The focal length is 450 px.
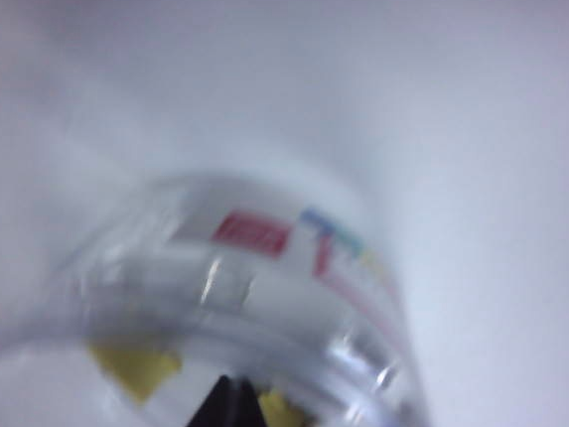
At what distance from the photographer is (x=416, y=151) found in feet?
0.366

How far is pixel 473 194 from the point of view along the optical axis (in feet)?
0.375

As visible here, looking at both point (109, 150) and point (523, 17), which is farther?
point (109, 150)

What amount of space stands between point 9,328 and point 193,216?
7.8cm

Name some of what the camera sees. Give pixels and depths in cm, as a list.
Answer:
- yellow clips (137, 368): 13.2 cm

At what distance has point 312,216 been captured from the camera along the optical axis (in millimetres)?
121

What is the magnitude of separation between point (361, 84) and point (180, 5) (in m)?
0.046

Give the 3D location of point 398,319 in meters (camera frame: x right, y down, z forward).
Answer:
(0.032, 0.030, 0.129)

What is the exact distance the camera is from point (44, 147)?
0.399 feet

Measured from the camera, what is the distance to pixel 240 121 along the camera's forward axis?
0.113 meters

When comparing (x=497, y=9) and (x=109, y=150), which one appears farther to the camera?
(x=109, y=150)

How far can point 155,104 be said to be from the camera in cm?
11.4

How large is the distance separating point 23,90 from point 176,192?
46 mm

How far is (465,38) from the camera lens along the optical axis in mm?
101

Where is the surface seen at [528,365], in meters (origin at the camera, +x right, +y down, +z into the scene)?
(0.070, 0.044, 0.132)

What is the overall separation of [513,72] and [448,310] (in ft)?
0.211

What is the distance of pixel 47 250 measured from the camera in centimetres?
13.4
